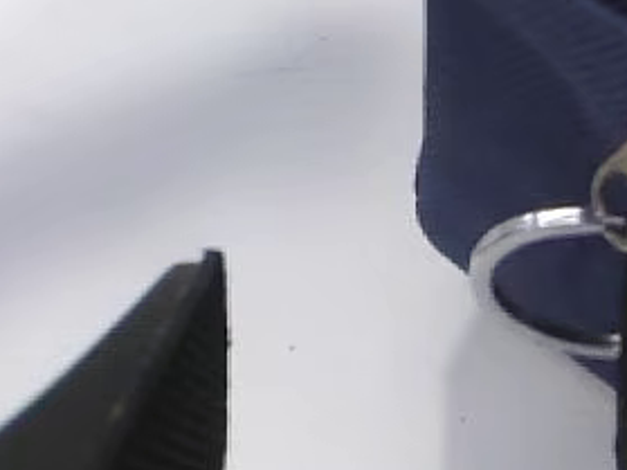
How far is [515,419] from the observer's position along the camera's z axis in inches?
7.66

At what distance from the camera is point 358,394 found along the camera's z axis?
205mm

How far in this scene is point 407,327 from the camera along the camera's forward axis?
21.0 cm

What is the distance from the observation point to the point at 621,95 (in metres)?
0.10

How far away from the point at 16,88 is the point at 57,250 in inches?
2.18

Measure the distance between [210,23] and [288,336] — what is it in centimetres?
9.6

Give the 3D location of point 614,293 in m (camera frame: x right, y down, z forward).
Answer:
(0.039, 0.008, 0.142)

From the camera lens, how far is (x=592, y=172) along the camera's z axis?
0.391 feet

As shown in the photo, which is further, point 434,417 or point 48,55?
point 48,55

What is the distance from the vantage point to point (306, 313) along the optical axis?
21.7cm

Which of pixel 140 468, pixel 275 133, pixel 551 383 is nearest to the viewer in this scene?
pixel 140 468

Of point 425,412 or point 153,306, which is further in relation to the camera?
point 425,412

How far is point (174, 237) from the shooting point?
9.31 inches

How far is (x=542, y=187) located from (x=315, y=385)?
86mm

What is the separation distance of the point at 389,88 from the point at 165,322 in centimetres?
15.2

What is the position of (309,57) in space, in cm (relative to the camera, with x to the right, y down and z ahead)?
(-0.1, -4.2, 26.0)

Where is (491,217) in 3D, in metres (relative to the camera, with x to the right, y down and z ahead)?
(0.024, -0.002, 0.151)

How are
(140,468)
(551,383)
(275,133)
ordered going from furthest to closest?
(275,133), (551,383), (140,468)

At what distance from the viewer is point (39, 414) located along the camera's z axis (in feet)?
0.30

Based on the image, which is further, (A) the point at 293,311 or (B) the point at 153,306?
(A) the point at 293,311

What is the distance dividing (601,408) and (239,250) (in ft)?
0.26

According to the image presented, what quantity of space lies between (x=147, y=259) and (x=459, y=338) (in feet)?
0.23

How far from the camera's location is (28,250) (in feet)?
0.80
